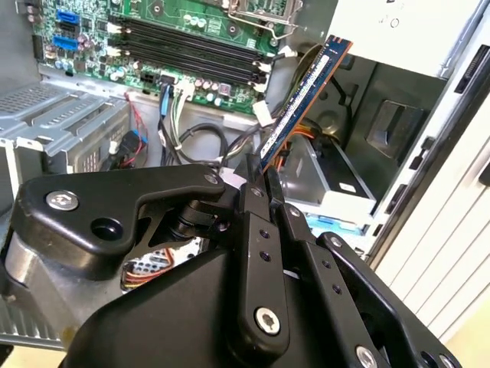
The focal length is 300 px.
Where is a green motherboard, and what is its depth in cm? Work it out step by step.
Position in the image: (196, 24)
Endpoints: (32, 15), (256, 62)
Apparent size = √((256 - 32)² + (62 - 15)²) = 229 px
True size ≈ 22.1 cm
Distance = focal length · true size / apparent size = 300 · 22.1 / 229 = 29.0 cm
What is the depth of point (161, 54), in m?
0.307
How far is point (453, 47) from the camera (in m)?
0.179
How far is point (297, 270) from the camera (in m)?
0.096
